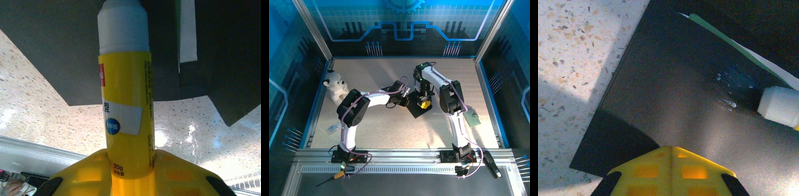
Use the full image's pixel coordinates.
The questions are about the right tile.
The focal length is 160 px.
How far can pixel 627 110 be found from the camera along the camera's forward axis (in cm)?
8.9

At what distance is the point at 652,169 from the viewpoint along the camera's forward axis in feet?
0.237

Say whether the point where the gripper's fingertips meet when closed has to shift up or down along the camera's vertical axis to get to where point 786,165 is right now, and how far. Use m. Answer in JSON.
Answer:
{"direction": "down", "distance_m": 0.018}

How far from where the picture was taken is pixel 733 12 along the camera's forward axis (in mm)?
113

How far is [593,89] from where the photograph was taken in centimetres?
8.5

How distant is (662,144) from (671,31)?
0.226 ft

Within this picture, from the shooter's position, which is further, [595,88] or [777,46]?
[777,46]

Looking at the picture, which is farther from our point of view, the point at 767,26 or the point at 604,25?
the point at 767,26

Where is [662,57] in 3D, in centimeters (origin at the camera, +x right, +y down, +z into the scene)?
(-0.4, -2.4, 9.6)

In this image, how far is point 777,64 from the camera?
0.124 meters

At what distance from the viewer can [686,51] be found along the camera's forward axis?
10.1 centimetres

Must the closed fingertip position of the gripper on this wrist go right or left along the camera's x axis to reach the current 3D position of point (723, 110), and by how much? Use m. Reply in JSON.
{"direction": "right", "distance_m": 0.036}

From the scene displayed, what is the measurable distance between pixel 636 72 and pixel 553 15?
1.98 inches

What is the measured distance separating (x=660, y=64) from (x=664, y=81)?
0.43 inches

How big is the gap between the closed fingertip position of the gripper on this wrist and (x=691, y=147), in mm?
15

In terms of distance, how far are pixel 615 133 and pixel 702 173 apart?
0.050m

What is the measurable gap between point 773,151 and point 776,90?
48 mm

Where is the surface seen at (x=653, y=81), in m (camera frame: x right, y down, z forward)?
(-0.009, -0.009, 0.094)

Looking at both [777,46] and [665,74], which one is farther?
[777,46]

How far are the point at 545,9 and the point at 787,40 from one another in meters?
0.157

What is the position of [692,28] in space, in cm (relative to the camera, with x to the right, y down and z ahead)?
(1.6, -4.5, 10.3)

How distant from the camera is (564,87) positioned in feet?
0.266

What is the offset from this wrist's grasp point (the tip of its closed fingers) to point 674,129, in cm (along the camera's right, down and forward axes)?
(0.2, -1.5, 0.4)

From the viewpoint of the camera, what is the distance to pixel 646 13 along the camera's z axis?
3.74 inches

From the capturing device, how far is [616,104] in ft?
0.288
